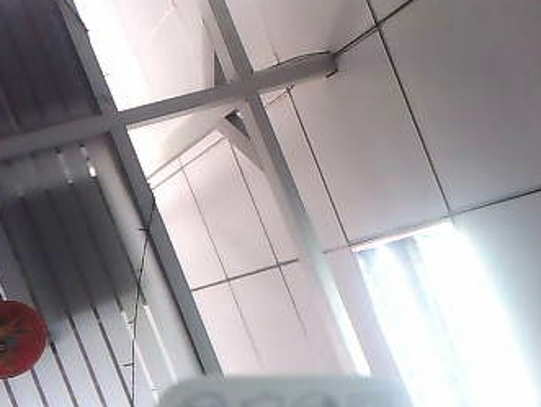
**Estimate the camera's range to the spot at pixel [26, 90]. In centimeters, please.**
203 centimeters

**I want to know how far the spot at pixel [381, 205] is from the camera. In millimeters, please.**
2407 millimeters

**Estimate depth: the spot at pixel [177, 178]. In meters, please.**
3.65 meters

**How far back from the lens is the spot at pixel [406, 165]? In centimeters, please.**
222 centimeters

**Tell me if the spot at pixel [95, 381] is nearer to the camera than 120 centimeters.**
no

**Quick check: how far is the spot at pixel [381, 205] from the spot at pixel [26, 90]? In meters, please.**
1.10 meters

